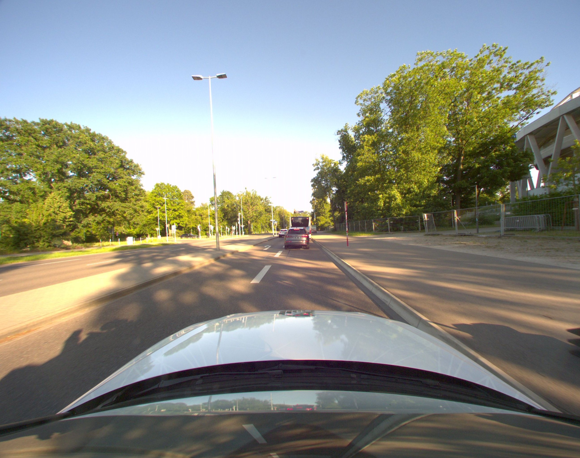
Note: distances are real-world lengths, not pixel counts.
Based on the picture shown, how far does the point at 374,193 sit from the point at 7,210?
49.0 meters

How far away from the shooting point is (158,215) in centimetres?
7862

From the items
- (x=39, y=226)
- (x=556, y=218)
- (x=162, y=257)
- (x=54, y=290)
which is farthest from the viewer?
(x=39, y=226)

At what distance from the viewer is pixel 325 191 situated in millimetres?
52504

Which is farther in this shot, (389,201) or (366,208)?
(366,208)

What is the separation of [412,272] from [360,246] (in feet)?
26.6

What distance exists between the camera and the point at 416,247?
11.3 m

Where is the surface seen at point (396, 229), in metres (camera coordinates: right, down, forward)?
(13.51, 0.19, 28.52)

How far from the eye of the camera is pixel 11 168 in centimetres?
3467

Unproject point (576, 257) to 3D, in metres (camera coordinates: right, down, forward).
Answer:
(8.26, 0.86, 6.36)

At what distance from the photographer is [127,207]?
3826 cm

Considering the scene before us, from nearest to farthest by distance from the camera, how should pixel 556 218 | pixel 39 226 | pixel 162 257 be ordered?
pixel 162 257, pixel 556 218, pixel 39 226

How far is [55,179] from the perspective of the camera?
34667 mm

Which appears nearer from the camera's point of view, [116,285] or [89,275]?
[116,285]

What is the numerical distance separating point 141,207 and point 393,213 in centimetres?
4451

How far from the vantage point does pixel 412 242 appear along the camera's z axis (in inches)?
561

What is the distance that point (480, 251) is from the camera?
8840 mm

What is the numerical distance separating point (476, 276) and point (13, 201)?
53442 millimetres

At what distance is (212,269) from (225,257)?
381 cm

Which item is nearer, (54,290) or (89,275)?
(54,290)

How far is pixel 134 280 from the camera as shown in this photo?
6171mm

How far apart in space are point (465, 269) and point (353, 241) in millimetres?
12620

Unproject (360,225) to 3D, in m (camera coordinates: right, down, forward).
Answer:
(12.09, -0.46, 39.34)
